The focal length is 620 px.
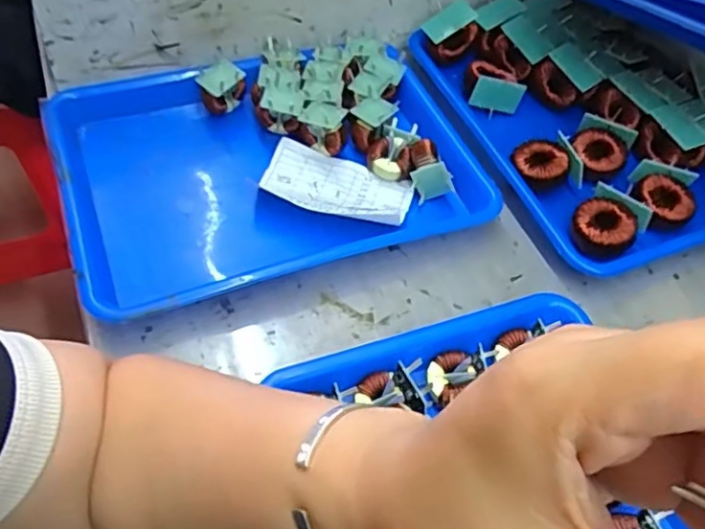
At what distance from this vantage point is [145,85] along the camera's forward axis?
578 millimetres

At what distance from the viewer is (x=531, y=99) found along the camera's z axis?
0.628 metres

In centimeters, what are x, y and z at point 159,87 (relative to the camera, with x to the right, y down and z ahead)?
(-18.0, -16.5, 58.0)

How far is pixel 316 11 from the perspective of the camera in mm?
608

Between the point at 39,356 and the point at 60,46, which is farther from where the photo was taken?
the point at 60,46

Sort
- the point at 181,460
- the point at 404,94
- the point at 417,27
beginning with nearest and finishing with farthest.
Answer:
the point at 181,460, the point at 404,94, the point at 417,27

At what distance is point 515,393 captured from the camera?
0.136 metres

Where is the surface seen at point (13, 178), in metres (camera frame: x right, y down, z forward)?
(-0.807, -0.204, 1.482)

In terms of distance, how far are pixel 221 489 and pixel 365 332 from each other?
9.16 inches

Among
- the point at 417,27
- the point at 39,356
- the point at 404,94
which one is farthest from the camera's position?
the point at 417,27

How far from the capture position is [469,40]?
0.638 meters

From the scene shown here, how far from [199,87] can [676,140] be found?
1.407 ft

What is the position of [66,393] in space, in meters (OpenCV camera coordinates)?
(-0.134, 0.061, 0.292)

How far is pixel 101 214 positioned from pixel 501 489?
42.9 centimetres

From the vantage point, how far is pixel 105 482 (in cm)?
28.0

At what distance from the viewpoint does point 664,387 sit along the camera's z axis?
0.383 feet

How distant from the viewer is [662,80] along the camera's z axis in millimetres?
589

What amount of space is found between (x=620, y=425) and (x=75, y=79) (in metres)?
0.591

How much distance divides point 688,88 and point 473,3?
228mm

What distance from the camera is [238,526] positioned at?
23.6 centimetres

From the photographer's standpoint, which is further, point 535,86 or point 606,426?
point 535,86

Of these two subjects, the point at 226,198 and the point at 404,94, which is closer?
the point at 226,198

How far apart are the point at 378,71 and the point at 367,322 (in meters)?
0.255
